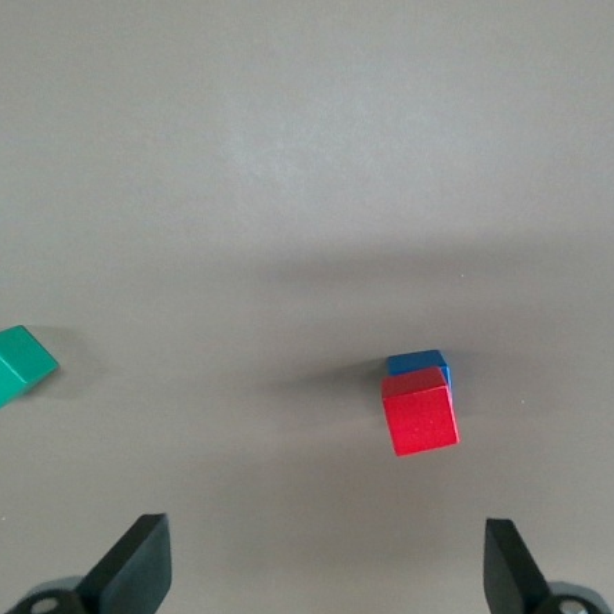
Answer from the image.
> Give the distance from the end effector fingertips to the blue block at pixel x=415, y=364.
302 mm
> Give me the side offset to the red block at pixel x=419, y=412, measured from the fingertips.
right by 52 mm
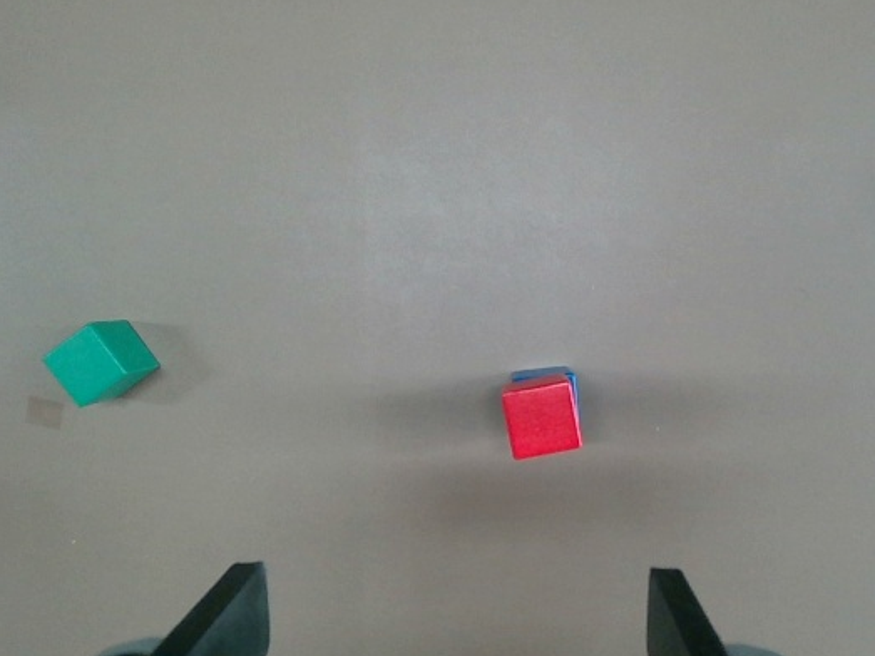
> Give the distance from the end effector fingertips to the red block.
290 mm
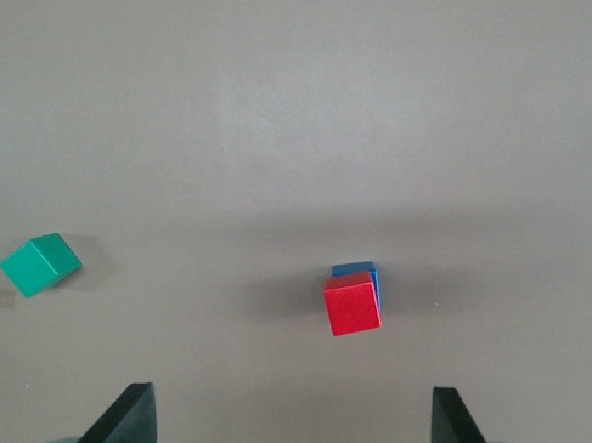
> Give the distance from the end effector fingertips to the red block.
300 mm
